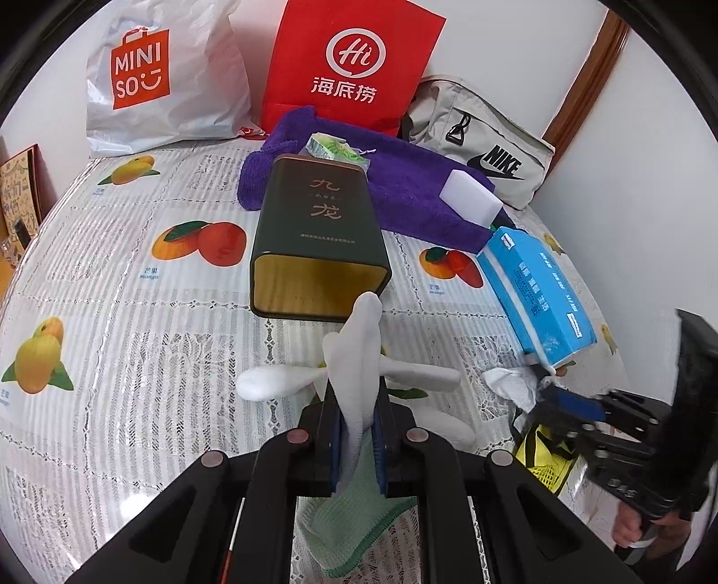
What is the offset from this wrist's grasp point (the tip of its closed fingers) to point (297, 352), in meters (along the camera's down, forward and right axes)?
(-0.009, 0.045, -0.037)

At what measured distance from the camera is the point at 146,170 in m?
0.226

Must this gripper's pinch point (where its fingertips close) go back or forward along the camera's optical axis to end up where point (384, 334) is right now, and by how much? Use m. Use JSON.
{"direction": "forward", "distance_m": 0.073}

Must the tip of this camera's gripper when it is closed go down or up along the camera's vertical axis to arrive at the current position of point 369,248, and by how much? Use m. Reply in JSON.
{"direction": "up", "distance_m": 0.072}

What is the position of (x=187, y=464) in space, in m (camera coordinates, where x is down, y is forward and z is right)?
(0.083, 0.113, -0.091)

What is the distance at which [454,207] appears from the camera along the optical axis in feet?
1.139

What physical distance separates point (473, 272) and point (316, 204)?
0.202m

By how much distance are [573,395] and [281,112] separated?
492 millimetres

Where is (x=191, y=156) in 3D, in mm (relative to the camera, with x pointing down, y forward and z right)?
(-195, 261, -205)

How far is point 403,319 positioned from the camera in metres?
0.219

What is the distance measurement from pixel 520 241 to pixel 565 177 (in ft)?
1.927

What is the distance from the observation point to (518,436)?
0.186 metres

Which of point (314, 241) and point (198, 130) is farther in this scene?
point (198, 130)

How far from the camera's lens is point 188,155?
0.857ft

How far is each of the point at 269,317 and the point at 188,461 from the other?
0.108m

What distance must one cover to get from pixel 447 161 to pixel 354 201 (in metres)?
0.330

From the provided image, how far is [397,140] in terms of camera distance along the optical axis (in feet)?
1.240

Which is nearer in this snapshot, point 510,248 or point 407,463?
point 407,463

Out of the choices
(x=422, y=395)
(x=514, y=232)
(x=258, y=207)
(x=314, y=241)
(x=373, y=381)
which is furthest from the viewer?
(x=514, y=232)

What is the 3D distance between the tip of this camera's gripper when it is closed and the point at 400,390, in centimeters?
6.0

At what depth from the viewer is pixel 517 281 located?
248 millimetres

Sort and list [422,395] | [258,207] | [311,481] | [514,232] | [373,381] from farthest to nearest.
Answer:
[514,232]
[258,207]
[422,395]
[373,381]
[311,481]

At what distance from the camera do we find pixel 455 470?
0.060 m

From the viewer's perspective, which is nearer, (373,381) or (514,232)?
(373,381)

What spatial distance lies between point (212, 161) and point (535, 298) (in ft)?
1.279

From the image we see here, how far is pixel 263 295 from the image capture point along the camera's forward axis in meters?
0.164

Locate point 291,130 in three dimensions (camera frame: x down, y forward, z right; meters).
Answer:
(-0.245, 0.305, -0.085)
